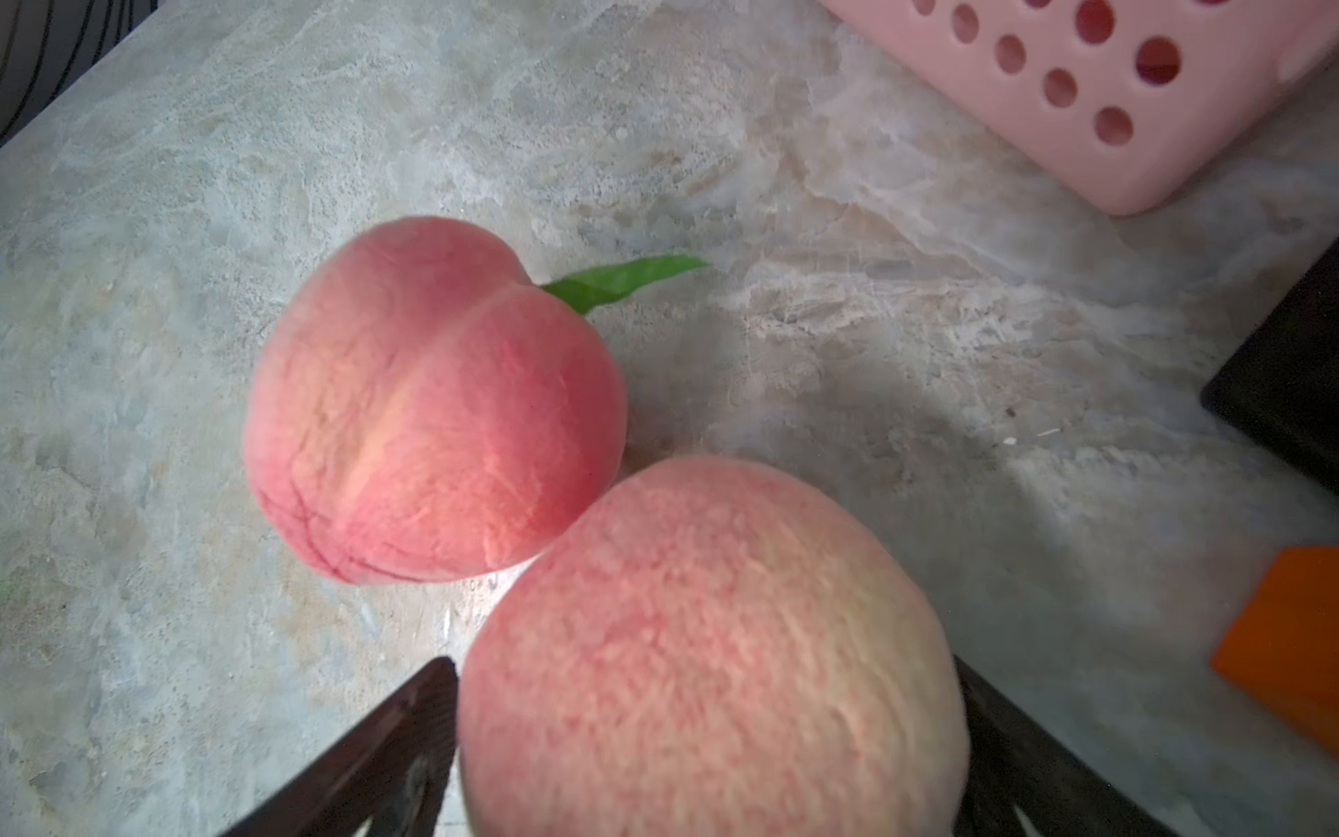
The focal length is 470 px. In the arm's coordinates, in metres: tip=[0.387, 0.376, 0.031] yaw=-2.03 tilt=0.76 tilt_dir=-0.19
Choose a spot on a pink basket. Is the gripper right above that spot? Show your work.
Pink basket: at (1118, 88)
Going straight down, the gripper lands at: (684, 682)
Gap right in the image ≈ 0.094 m
Gap up in the image ≈ 0.112 m
Image right, in the arm's axes = (cos(yaw), sin(yaw)) = (cos(-2.03), sin(-2.03)) = (-0.443, -0.896)
Image up, in the arm's axes = (-sin(yaw), cos(yaw)) = (0.896, -0.443)
Move = gap right * image right + gap up * image up = 0.094 * (-0.443, -0.896) + 0.112 * (0.896, -0.443) = (0.059, -0.134) m
Goal = tip + move = (0.387, 0.376) + (0.059, -0.134) = (0.446, 0.242) m
Length of the move = sqrt(0.059^2 + (-0.134)^2) = 0.146 m
Lined up (within 0.02 m)? 0.146 >= 0.02, so no
